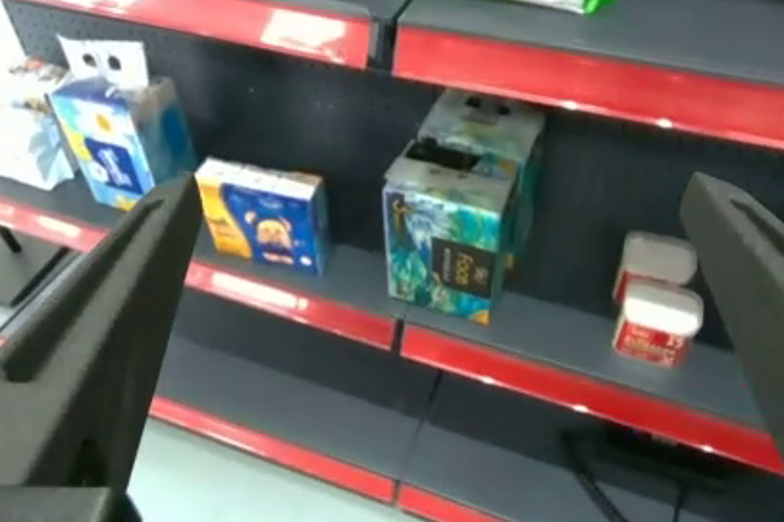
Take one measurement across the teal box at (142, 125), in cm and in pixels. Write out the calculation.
Real size: about 15.5 cm
Edge pixels: (75, 155), (179, 110)
Size in pixels = sqrt((179 - 75)^2 + (155 - 110)^2) = 113 px
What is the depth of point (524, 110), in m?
0.778
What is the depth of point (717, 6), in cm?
52.5
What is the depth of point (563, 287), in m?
0.818
